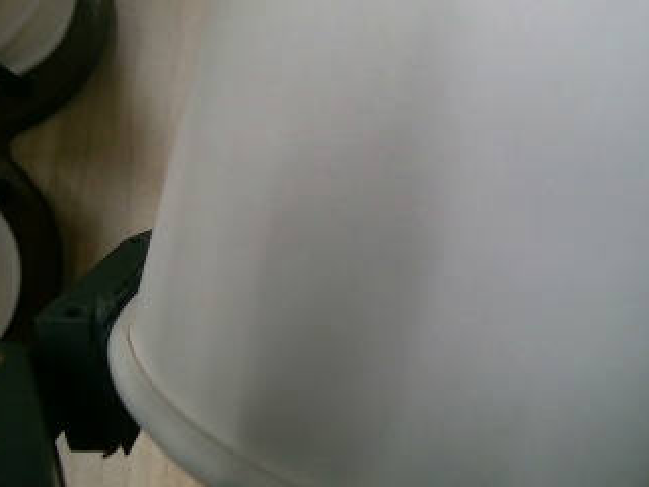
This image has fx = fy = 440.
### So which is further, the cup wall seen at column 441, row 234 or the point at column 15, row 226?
The point at column 15, row 226.

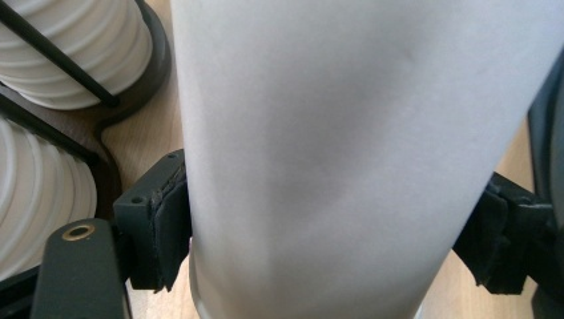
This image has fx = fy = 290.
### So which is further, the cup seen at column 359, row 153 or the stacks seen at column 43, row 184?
The stacks.

